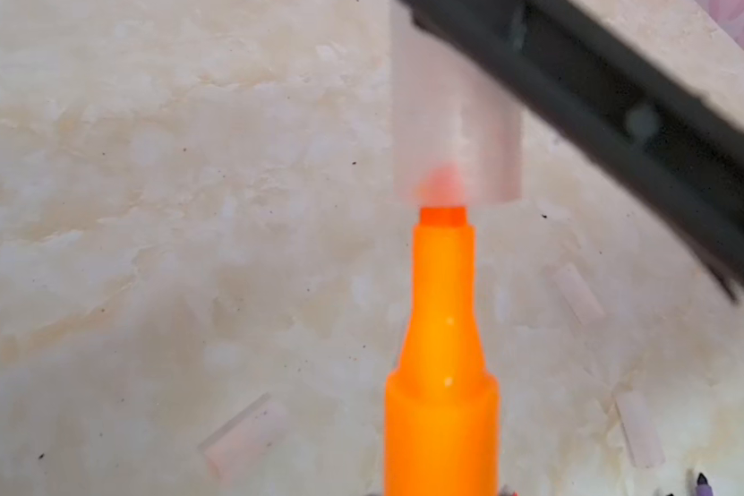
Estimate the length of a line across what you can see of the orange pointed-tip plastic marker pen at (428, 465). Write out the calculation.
True size ≈ 1.4 cm
Opposite edges: (384, 465), (497, 467)
Size in the image = √((497 − 384)² + (467 − 465)²) = 113 px
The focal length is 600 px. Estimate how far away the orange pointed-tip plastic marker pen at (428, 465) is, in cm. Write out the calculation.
Distance = focal length × true size ÷ size in the image = 600 × 1.4 ÷ 113 = 7.4 cm
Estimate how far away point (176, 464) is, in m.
0.251
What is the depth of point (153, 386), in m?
0.265
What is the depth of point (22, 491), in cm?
22.9
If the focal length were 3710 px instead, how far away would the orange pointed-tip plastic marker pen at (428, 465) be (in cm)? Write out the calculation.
Distance = focal length × true size ÷ size in the image = 3710 × 1.4 ÷ 113 = 46.0 cm
